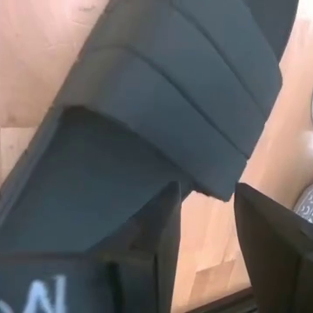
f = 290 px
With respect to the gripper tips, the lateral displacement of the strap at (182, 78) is 0.4 in to the left.
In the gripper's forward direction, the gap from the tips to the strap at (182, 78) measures 0.6 in.
